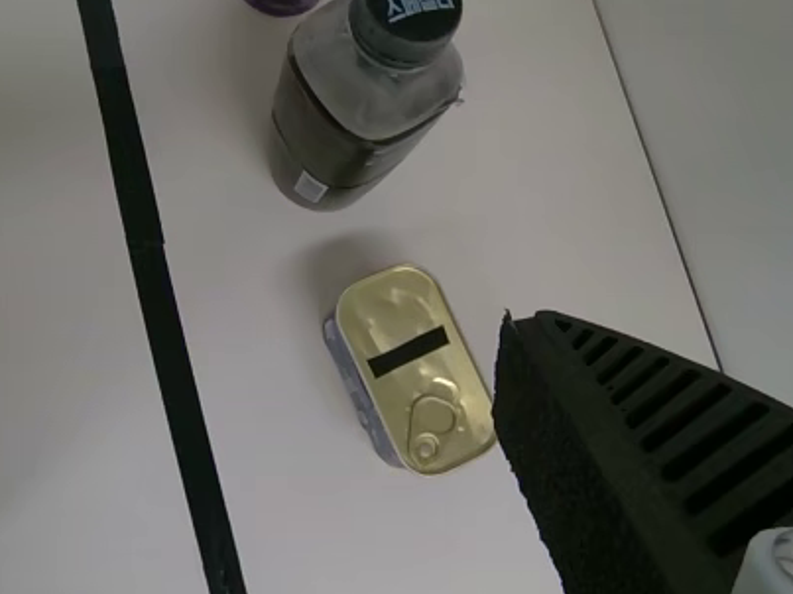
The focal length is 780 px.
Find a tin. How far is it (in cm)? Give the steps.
Position in the image: (416, 376)
Edge pixels: (364, 279), (454, 467)
Size in pixels = sqrt((454 - 364)**2 + (467 - 279)**2) = 208 px
Physical size ~ 10.0 cm
Depth = focal length * physical size / size in pixels = 780 * 10.0 / 208 = 37.5 cm
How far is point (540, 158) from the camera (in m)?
0.466
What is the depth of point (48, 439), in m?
0.386
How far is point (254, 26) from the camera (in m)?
0.454
